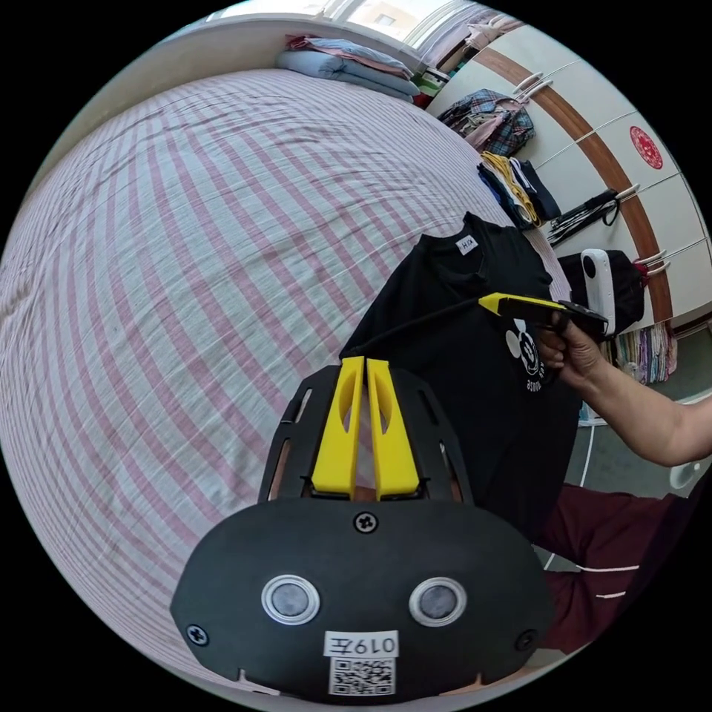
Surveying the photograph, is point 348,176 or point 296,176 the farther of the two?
point 348,176

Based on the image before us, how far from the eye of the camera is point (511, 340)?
271 mm

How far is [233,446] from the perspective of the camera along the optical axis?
0.12 meters

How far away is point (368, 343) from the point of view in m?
0.17

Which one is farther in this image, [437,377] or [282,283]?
[437,377]

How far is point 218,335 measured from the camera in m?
0.13

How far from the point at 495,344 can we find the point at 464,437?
13.5 cm

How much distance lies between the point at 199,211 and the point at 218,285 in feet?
0.30

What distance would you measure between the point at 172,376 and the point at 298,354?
0.10 metres

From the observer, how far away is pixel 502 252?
33.1cm

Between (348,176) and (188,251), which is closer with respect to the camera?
(188,251)

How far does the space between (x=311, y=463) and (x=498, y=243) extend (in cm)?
48.7

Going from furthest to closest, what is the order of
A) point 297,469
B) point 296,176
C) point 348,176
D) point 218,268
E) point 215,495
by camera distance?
point 348,176 → point 296,176 → point 218,268 → point 215,495 → point 297,469

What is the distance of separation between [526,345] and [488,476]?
0.23 m

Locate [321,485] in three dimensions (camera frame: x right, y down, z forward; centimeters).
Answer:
(-1.2, 4.1, 6.1)

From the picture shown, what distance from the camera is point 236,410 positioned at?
0.13 meters

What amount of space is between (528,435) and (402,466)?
333mm

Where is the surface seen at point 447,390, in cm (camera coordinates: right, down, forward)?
(9.1, 3.1, 20.1)

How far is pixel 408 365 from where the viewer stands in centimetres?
18.9

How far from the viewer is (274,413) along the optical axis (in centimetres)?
14.3

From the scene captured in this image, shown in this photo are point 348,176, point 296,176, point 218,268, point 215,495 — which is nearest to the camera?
point 215,495

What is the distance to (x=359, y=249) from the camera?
19.9cm

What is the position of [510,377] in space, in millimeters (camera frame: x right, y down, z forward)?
(217, 24, 253)
